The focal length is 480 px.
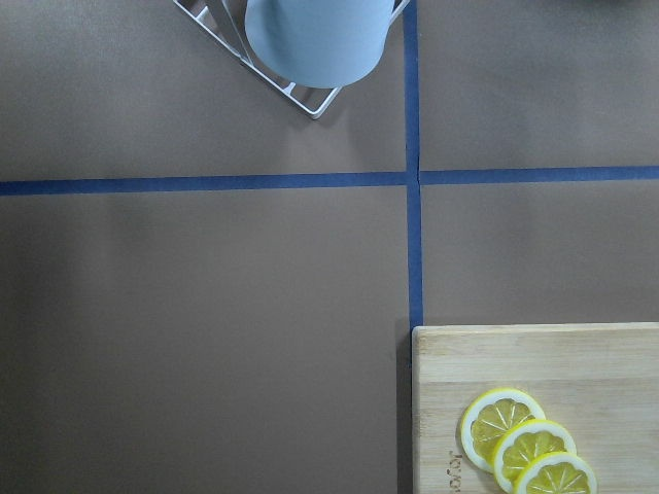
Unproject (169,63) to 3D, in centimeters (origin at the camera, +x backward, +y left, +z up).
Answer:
(-34.2, 11.5, 13.3)

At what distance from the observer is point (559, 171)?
343 millimetres

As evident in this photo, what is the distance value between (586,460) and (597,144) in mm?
223

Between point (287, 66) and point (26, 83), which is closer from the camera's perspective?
point (287, 66)

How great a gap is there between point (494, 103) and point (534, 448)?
24.1 centimetres

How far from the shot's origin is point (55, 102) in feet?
1.122

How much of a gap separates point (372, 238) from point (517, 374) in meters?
0.137

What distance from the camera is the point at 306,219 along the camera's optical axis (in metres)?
0.343

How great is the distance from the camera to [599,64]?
0.341m

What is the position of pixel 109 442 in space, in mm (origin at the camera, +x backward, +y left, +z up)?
(-346, 159, -139)

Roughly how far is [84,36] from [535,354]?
0.389 metres

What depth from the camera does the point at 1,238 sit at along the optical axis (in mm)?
344

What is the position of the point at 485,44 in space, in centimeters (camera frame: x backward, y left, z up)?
(-34.1, -11.1, 14.6)

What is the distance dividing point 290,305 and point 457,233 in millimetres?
130

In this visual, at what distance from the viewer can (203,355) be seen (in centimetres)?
34.5

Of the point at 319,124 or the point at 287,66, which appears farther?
the point at 319,124

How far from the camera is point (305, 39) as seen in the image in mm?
222

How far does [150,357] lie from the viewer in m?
0.345

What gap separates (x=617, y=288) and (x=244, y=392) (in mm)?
278

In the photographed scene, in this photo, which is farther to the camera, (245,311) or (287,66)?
(245,311)

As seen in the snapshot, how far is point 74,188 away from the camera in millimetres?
343
